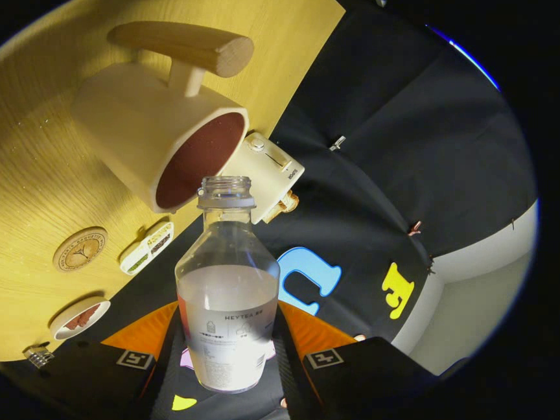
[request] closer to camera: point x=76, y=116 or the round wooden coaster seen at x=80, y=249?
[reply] Point x=76, y=116.
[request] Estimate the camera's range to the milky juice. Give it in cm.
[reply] 8.9 cm.
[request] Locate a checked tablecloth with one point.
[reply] Not in the image.
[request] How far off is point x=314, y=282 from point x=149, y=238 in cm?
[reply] 68.1 cm.
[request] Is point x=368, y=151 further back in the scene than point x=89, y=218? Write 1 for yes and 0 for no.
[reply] 1
